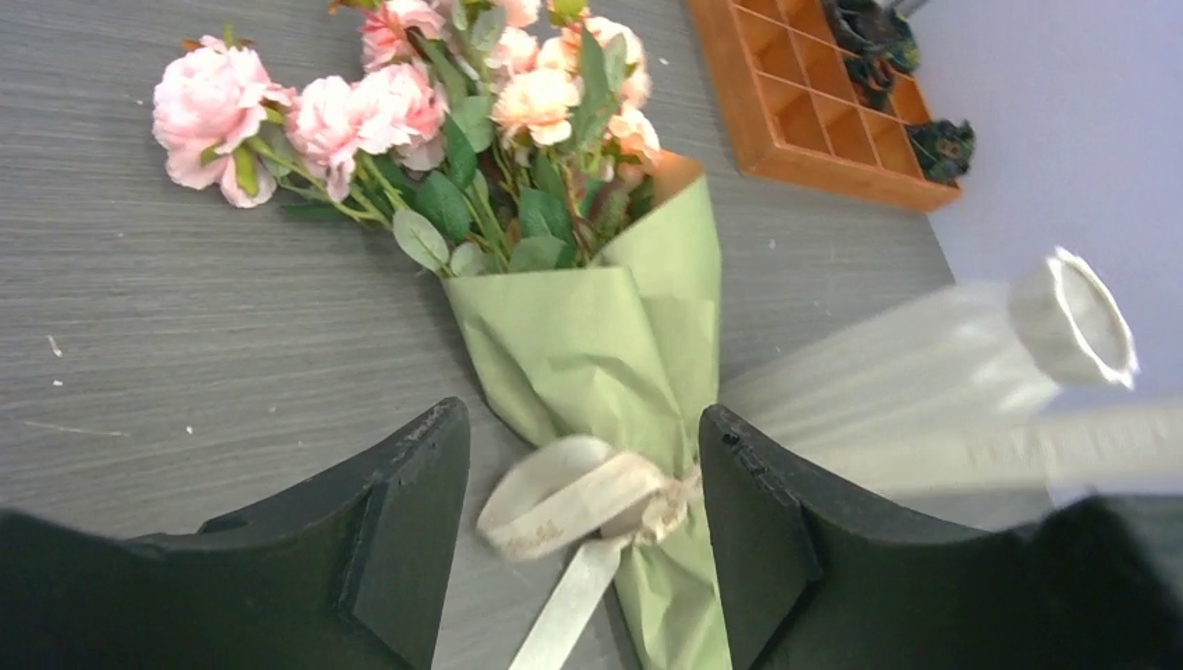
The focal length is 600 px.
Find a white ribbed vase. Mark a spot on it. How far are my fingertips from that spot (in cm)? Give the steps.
Where the fingertips would meet: pixel (581, 411), depth ≈ 14.9 cm
White ribbed vase: pixel (963, 359), depth ≈ 30.4 cm
Ahead = object depth − fingertip depth = 30.4 − 14.9 = 15.5 cm
Right of the fingertips ≈ 19.2 cm
Down from the fingertips ≈ -0.7 cm
Distance = √(ahead² + right² + down²) = √(15.5² + 19.2² + (-0.7)²) = 24.7 cm
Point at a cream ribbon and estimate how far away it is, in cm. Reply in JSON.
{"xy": [581, 489], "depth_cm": 30.0}
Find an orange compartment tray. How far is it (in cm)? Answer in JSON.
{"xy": [815, 140], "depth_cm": 61.9}
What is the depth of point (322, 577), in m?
0.067
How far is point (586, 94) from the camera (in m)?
0.387
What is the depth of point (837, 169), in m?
0.620
